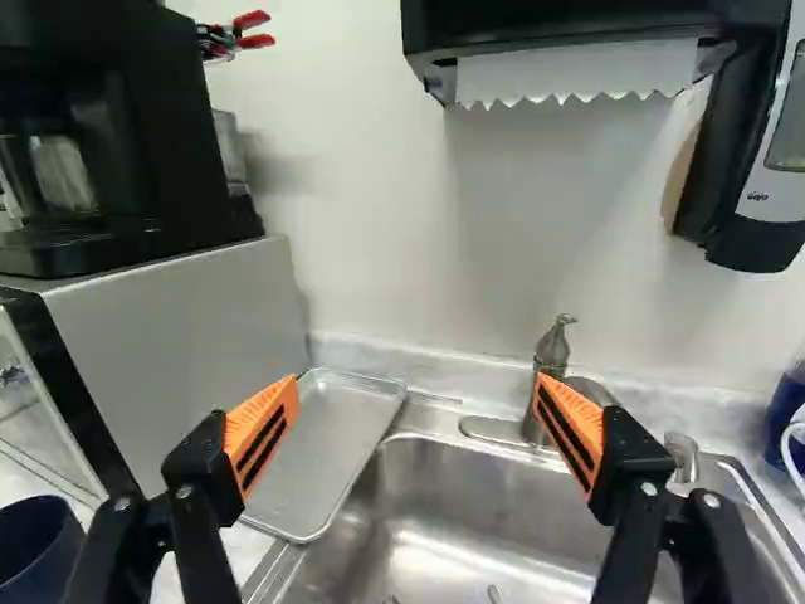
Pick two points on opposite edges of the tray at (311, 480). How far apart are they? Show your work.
Actual size ≈ 31.2 cm
Opposite edges: (287, 539), (357, 375)
Size in pixels = sqrt((357 - 287)^2 + (539 - 375)^2) = 178 px
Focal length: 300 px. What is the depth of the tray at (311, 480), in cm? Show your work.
Distance = focal length * actual size / size in pixels = 300 * 31.2 / 178 = 52.6 cm
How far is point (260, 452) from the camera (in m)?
0.139
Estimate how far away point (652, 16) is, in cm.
20.5
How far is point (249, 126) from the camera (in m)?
0.567
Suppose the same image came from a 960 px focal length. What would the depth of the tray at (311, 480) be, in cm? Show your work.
Distance = focal length * actual size / size in pixels = 960 * 31.2 / 178 = 168.3 cm
